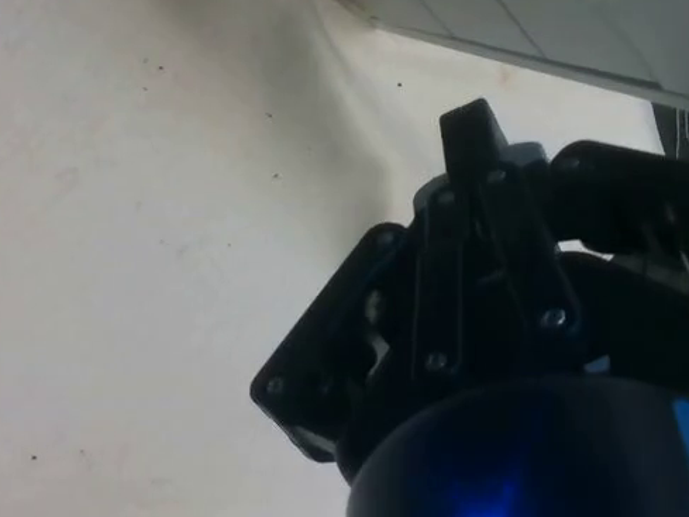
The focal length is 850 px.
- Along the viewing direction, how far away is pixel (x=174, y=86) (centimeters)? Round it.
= 56
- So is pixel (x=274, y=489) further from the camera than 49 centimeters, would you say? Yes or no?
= yes
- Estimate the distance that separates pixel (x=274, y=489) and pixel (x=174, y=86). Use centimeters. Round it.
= 36
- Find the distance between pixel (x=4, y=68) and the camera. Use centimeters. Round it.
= 50
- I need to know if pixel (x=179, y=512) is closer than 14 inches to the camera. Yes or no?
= no
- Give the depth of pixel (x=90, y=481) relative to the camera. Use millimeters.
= 624
